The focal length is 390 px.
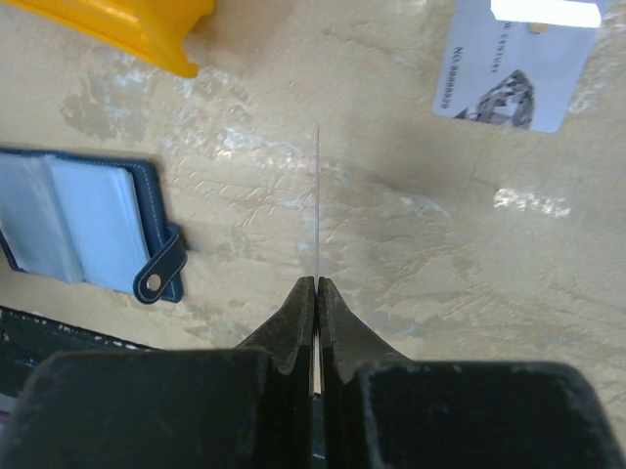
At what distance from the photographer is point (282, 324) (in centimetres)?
9.6

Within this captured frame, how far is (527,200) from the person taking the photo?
0.179 m

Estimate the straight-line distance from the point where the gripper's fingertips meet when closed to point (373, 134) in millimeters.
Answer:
82

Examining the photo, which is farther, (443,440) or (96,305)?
(96,305)

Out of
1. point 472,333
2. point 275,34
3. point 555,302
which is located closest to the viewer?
point 275,34

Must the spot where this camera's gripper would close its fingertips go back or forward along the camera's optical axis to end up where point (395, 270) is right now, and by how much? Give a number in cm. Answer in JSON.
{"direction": "forward", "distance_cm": 6.7}

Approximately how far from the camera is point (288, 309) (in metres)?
0.107

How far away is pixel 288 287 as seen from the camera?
0.244 meters

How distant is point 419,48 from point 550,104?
59mm

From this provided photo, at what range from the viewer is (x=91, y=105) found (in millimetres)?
222

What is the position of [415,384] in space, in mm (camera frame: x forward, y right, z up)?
(32, 8, -12)

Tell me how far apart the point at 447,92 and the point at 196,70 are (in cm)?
11.1

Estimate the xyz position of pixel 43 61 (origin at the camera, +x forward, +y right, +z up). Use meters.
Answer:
(0.218, -0.159, 0.103)

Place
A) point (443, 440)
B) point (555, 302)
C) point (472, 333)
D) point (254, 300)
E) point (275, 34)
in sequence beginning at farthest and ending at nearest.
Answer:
point (254, 300), point (472, 333), point (555, 302), point (275, 34), point (443, 440)

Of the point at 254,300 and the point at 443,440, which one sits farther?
the point at 254,300

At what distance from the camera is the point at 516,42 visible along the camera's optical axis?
0.499 ft

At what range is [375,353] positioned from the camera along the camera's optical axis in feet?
0.257

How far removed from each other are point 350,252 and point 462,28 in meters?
0.120

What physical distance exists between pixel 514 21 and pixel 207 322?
25.3cm

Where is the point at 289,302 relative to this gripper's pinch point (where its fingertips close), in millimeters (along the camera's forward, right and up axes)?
(-36, -8, 0)

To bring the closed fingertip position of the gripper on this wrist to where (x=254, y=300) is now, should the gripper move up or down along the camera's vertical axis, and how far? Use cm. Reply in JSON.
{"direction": "down", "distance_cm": 2.2}

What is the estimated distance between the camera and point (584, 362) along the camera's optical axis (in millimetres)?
210

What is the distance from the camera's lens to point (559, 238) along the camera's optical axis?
183 millimetres

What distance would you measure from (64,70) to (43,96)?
2.6 cm

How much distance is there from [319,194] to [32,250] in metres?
0.229

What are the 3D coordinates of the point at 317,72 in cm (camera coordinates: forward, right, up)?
(17.9, -0.2, 7.8)

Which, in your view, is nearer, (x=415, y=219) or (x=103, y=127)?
(x=415, y=219)
